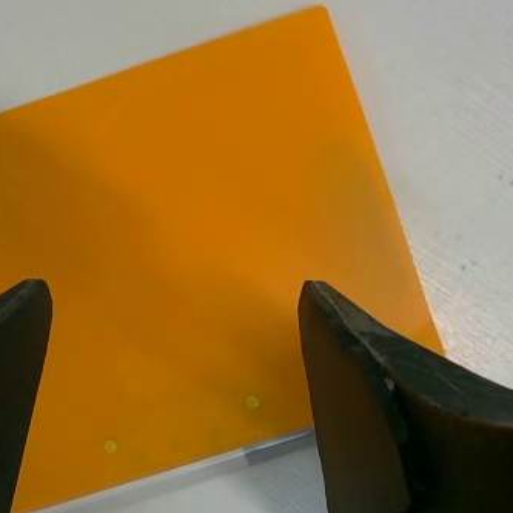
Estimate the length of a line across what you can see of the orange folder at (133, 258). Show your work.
Actual span ≈ 22.9 cm
Edges: (76, 88), (200, 457)
Apparent span = √((200 − 76)² + (457 − 88)²) = 389 px
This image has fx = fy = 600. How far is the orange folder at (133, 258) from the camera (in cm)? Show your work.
Distance = focal length × actual span ÷ apparent span = 600 × 22.9 ÷ 389 = 35.3 cm
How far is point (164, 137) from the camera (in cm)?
35.8
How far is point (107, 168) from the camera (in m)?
0.359
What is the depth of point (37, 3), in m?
0.369
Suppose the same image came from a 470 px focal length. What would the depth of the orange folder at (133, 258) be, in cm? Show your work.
Distance = focal length × actual span ÷ apparent span = 470 × 22.9 ÷ 389 = 27.7 cm
